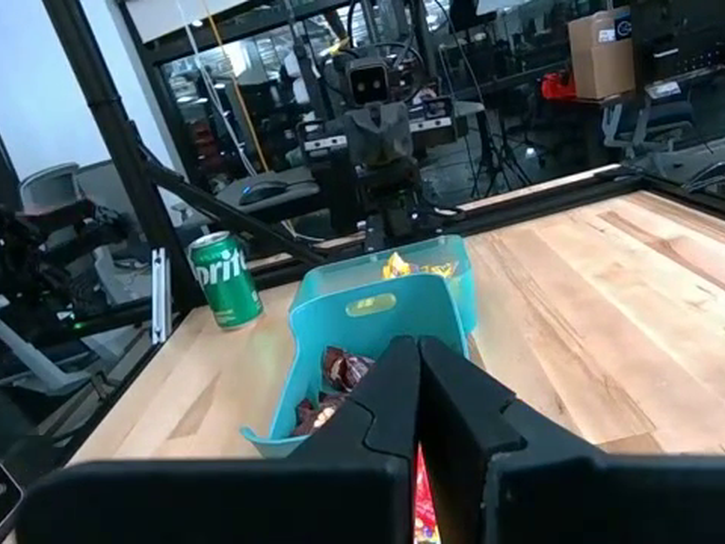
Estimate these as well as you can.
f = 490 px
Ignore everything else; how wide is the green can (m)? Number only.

0.061

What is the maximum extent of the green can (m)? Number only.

0.124

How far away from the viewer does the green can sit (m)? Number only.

0.624

